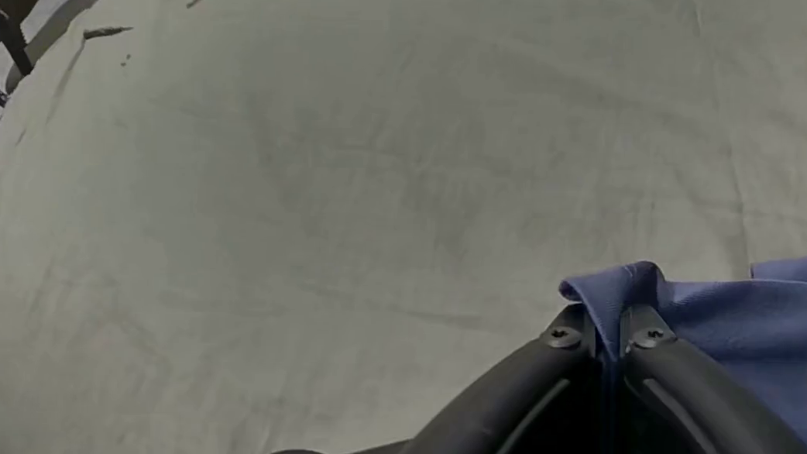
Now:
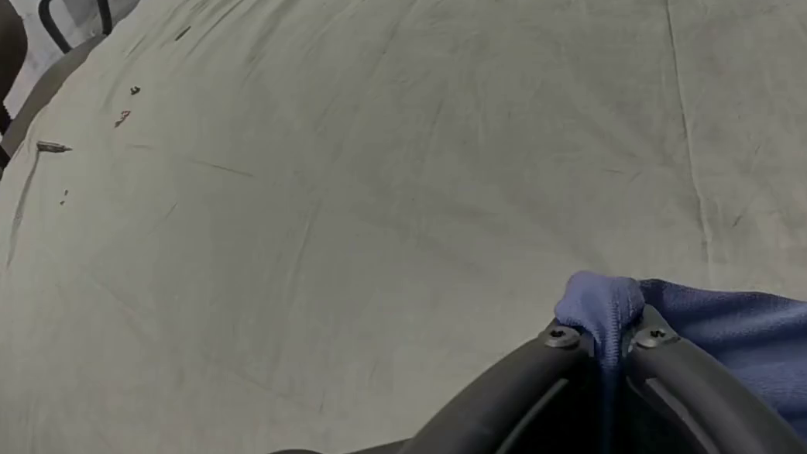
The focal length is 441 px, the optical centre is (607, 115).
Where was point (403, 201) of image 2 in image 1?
[492, 39]
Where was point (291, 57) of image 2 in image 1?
out of view
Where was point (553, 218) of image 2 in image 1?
[608, 52]
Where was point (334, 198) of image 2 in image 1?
[432, 38]
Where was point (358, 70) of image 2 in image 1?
out of view
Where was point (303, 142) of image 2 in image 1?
[399, 6]
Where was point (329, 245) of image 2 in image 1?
[429, 65]
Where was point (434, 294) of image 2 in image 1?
[520, 90]
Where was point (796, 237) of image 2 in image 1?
[779, 80]
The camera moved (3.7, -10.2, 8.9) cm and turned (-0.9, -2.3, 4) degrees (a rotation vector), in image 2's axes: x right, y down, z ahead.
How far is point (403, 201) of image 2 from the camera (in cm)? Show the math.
Match in image 1: (492, 39)
Lens distortion: too large to triangulate
Depth by eye ≈ 22.4 cm
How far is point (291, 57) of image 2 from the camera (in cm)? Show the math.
Match in image 1: out of view, so can't triangulate
Depth by eye ≈ 31.4 cm
